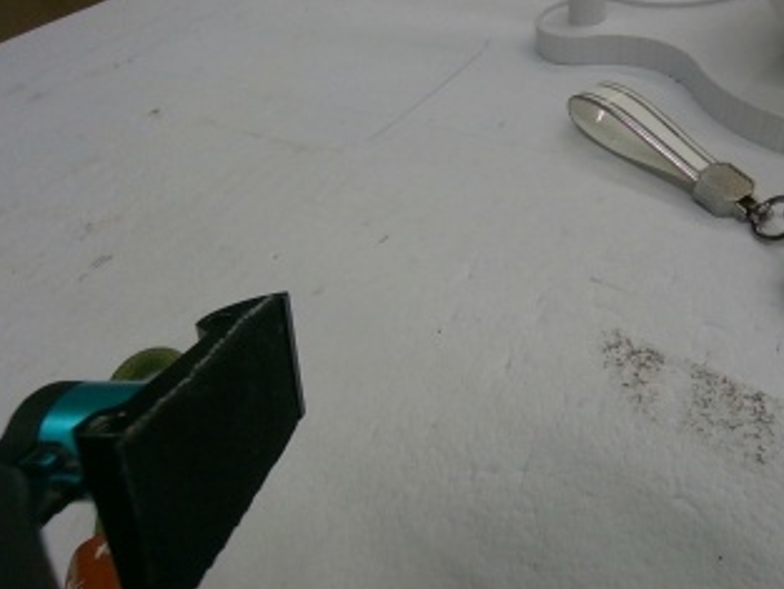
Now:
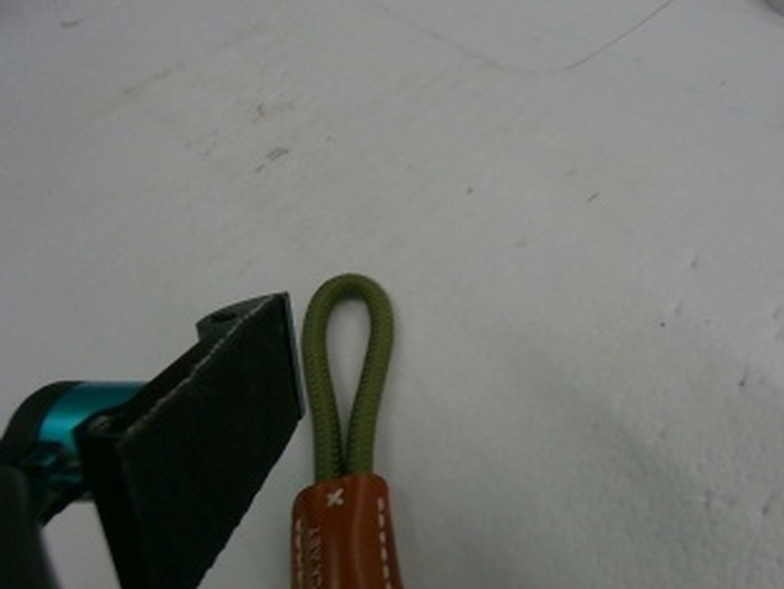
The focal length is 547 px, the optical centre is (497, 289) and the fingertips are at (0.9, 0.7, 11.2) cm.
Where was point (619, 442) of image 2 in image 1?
[396, 440]
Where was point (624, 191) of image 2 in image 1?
[412, 228]
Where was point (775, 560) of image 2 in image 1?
[531, 510]
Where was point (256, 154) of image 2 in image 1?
[80, 265]
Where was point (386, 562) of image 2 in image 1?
out of view
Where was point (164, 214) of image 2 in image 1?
out of view
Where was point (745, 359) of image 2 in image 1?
[510, 345]
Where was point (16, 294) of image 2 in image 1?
out of view
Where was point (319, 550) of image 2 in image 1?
out of view
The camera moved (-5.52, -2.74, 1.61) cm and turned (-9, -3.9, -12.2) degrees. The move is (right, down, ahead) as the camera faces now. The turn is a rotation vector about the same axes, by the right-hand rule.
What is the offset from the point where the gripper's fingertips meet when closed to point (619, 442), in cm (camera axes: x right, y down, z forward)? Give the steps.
In image 1: (396, 440)
Lens distortion: small
Without the rotation = (396, 440) rotated by (9, 3.9, 12.2) degrees = (417, 330)
Shift in x = 417 - 619 = -202 px
Pixels from centre = 417 - 497 = -80 px
Depth = (focal length × move right - pixels from centre × move ahead) / shift = (547 × (-5.52) - (-80) × 1.61) / (-202) = (-3019.44 - (-128.8)) / (-202) = -2890.64 / (-202) = 14.3 cm
Right of the camera = (x - centre x) × depth / focal length = (619 - 497) × 14.3 / 547 = 3.2 cm
Down from the camera = (y - centre y) × depth / focal length = (442 - 289) × 14.3 / 547 = 4.0 cm
Offset = (right, down, depth) - fingertips = (3.2, 4.0, 14.3) - (0.9, 0.7, 11.2) = (2.3, 3.3, 3.1) cm
Between the fingers? no
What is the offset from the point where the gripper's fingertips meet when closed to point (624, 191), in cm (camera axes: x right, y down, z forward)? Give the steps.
In image 1: (412, 228)
Lens distortion: small
Without the rotation = (412, 228) rotated by (9, 3.9, 12.2) degrees = (472, 127)
Shift in x = 472 - 624 = -152 px
Pixels from centre = 472 - 497 = -25 px
Depth = (focal length × move right - pixels from centre × move ahead) / shift = (547 × (-5.52) - (-25) × 1.61) / (-152) = (-3019.44 - (-40.25)) / (-152) = -2979.19 / (-152) = 19.6 cm
Right of the camera = (x - centre x) × depth / focal length = (624 - 497) × 19.6 / 547 = 4.6 cm
Down from the camera = (y - centre y) × depth / focal length = (191 - 289) × 19.6 / 547 = -3.5 cm
Offset = (right, down, depth) - fingertips = (4.6, -3.5, 19.6) - (0.9, 0.7, 11.2) = (3.7, -4.2, 8.4) cm
Between the fingers? no
